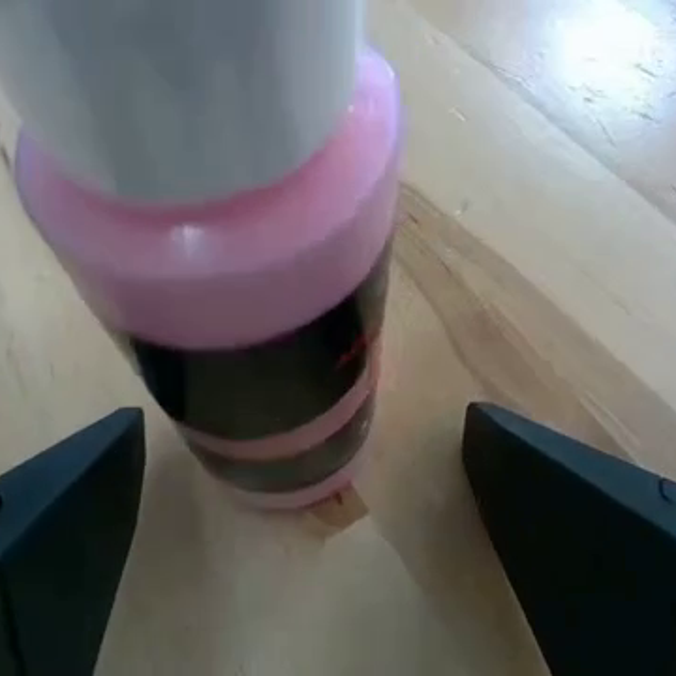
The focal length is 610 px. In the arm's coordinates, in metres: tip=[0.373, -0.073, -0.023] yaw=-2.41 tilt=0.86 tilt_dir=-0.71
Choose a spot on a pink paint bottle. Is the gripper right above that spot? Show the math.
Pink paint bottle: pixel (246, 261)
Going straight down, the gripper lands at: (319, 437)
Error right in the image ≈ -0.002 m
Error up in the image ≈ -0.008 m, after correcting for the viewing angle (in raw pixels, the point is above the landing spot)
Image right, in the arm's axes = (cos(yaw), sin(yaw)) = (cos(-2.41), sin(-2.41)) = (-0.744, -0.668)
Image up, in the arm's axes = (-sin(yaw), cos(yaw)) = (0.668, -0.744)
Move = error right × image right + error up × image up = -0.002 × (-0.744, -0.668) + (-0.008) × (0.668, -0.744) = (-0.004, 0.007) m
Goal = tip + move = (0.373, -0.073) + (-0.004, 0.007) = (0.369, -0.066) m
Length of the move = √((-0.004)² + 0.007²) = 0.008 m
Lined up (within 0.02 m)? 0.008 < 0.02, so yes
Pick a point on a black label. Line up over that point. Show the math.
Black label: pixel (241, 393)
Going straight down, the gripper lands at: (319, 437)
Error right in the image ≈ -0.005 m
Error up in the image ≈ -0.012 m, after correcting for the viewing angle (in raw pixels, the point is above the landing spot)
Image right, in the arm's axes = (cos(yaw), sin(yaw)) = (cos(-2.41), sin(-2.41)) = (-0.744, -0.668)
Image up, in the arm's axes = (-sin(yaw), cos(yaw)) = (0.668, -0.744)
Move = error right × image right + error up × image up = -0.005 × (-0.744, -0.668) + (-0.012) × (0.668, -0.744) = (-0.004, 0.012) m
Goal = tip + move = (0.373, -0.073) + (-0.004, 0.012) = (0.369, -0.061) m
Length of the move = √((-0.004)² + 0.012²) = 0.013 m
Lined up already (within 0.02 m)? 0.013 < 0.02, so yes
